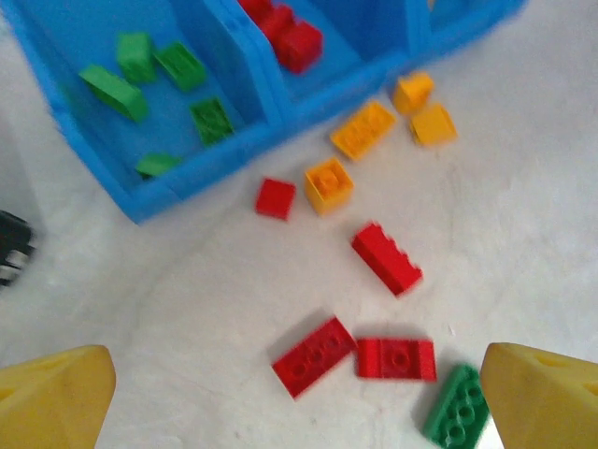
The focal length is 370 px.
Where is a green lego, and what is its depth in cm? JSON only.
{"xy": [458, 418], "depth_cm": 27.1}
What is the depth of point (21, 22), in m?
0.289
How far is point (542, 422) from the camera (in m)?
0.072
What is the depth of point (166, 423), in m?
0.288
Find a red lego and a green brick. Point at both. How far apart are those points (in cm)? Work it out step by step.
Red lego: at (329, 343), depth ≈ 28.9 cm
Green brick: at (212, 123), depth ≈ 35.6 cm
Gap across the image ≈ 21.9 cm
Depth gap = 35.6 − 28.9 = 6.7 cm
Straight-line distance = √(gap across the image² + depth gap²) = √(21.9² + 6.7²) = 22.9 cm
